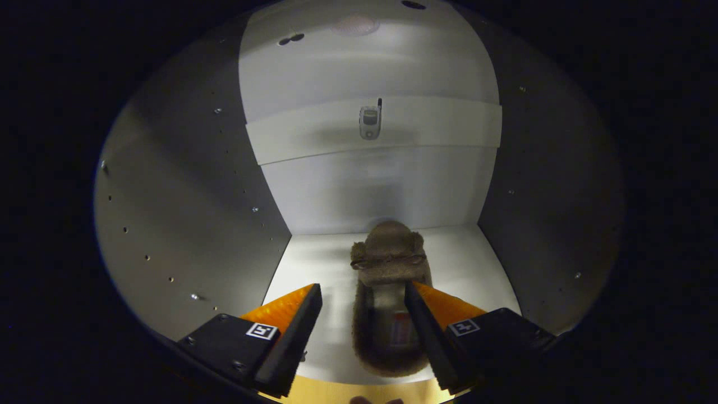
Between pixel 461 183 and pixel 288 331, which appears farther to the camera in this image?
pixel 461 183

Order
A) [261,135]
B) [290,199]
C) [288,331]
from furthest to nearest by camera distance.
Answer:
[290,199] > [261,135] > [288,331]

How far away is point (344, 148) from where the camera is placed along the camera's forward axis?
0.209 meters

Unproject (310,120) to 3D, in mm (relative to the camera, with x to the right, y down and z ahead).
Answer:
(-62, -119, 186)

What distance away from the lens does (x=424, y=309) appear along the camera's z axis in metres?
0.094

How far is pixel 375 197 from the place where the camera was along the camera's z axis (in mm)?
257

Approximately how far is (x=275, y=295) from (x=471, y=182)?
0.330m

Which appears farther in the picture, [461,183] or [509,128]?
[461,183]

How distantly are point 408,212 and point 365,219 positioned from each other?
0.067 meters

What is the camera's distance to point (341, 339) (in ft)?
0.485

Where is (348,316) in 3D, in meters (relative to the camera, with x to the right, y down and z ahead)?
(-0.018, 0.138, 0.174)

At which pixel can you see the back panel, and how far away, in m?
(370, 191), 0.250 m

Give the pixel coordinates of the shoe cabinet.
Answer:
(185, 224)

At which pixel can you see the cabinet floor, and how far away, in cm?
(477, 263), 21.3 cm

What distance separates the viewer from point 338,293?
0.665 ft

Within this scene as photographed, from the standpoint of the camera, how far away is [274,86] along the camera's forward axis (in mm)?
152

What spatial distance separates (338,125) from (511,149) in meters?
0.217

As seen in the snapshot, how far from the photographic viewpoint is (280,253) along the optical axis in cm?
26.7

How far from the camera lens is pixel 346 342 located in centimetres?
14.4

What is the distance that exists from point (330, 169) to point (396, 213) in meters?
0.123
